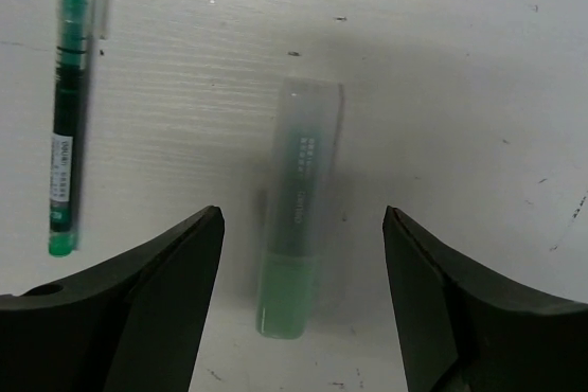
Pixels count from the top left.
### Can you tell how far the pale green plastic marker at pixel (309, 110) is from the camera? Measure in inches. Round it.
7 inches.

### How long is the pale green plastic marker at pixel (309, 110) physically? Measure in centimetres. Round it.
12 centimetres.

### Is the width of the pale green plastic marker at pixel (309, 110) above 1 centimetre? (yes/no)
Yes.

